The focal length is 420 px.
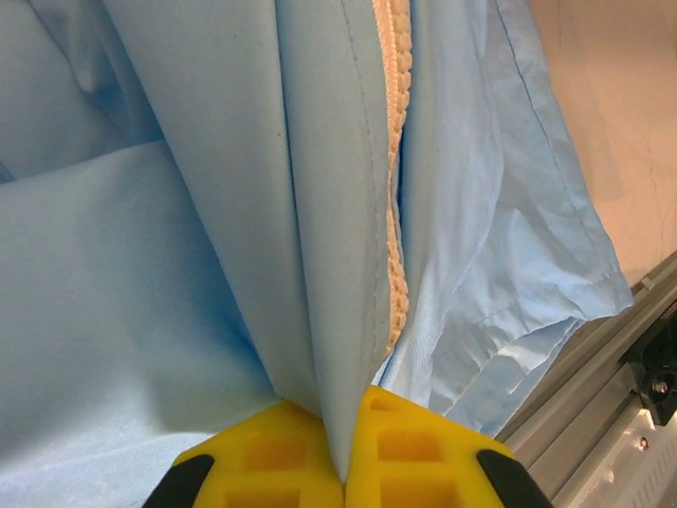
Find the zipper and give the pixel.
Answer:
(397, 79)

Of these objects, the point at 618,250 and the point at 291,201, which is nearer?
the point at 291,201

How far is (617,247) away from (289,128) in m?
0.40

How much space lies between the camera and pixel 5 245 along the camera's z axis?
0.09m

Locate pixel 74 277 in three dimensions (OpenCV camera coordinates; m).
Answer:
(-0.062, 0.006, 0.096)

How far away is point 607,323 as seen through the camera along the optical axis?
34.6cm

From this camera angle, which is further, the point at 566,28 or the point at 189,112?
the point at 566,28

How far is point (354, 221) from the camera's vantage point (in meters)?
0.07

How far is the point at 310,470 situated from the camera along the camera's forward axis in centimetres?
6.1

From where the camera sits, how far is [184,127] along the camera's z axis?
7.5cm

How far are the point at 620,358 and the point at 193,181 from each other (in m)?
0.39

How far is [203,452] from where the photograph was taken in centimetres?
6.5

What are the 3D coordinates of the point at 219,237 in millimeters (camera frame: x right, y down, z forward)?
(-22, -3, 78)

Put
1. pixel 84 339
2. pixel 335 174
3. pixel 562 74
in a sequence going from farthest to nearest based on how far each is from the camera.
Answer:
pixel 562 74 > pixel 84 339 > pixel 335 174

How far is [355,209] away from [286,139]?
0.02 metres

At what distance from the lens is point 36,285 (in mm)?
93

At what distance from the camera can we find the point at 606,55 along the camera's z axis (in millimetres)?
423

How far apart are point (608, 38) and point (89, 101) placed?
504 millimetres
